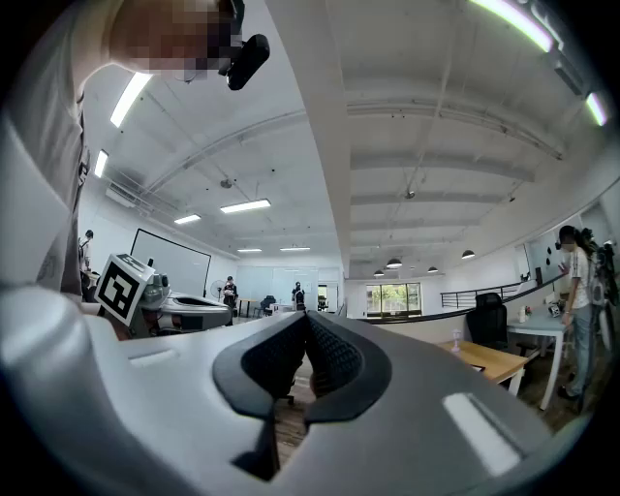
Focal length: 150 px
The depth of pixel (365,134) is 2.0 m.
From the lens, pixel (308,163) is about 2.8 m away.
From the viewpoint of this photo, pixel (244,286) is 6.2 m away.
